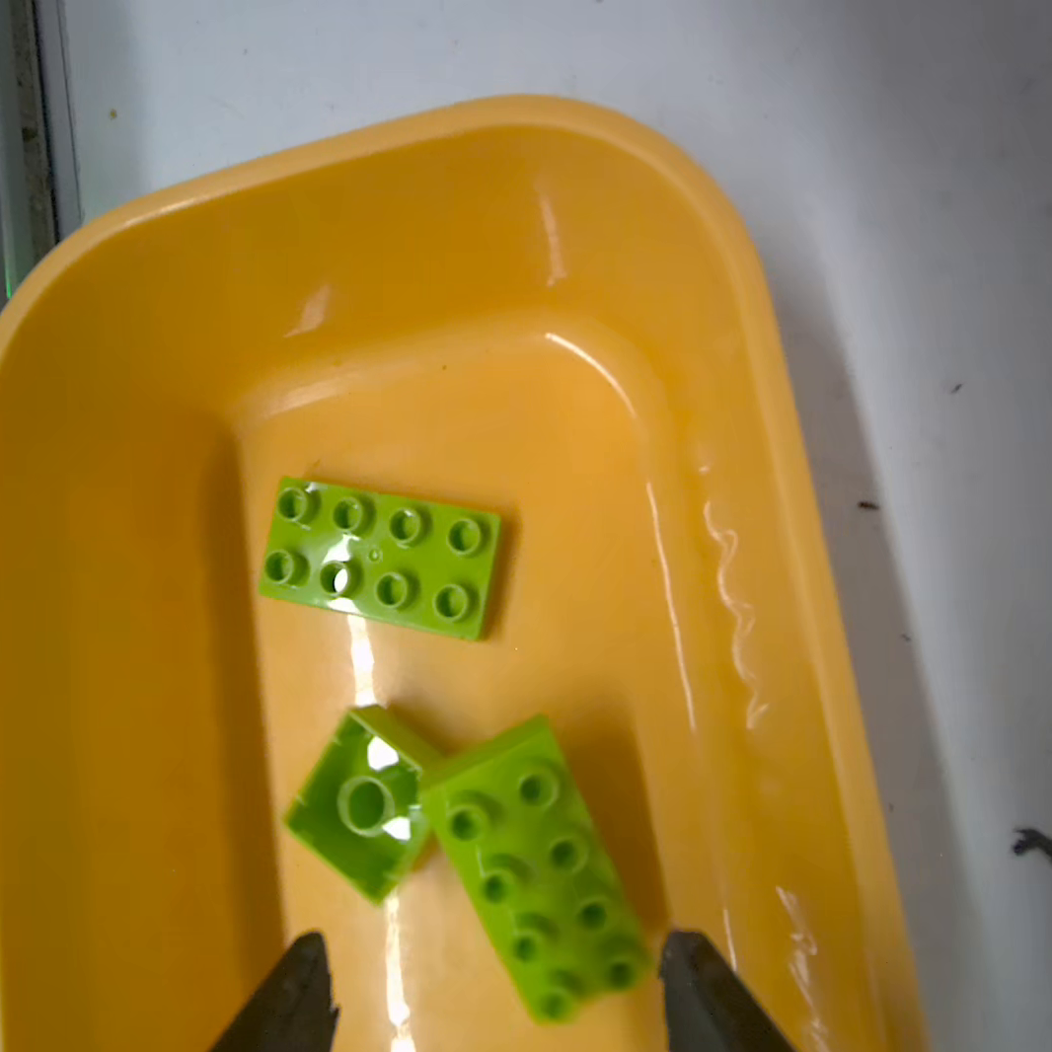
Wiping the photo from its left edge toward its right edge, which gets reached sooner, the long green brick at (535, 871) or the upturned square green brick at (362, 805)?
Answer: the upturned square green brick
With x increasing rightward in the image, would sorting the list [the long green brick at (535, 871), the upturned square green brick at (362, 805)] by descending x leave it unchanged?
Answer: yes
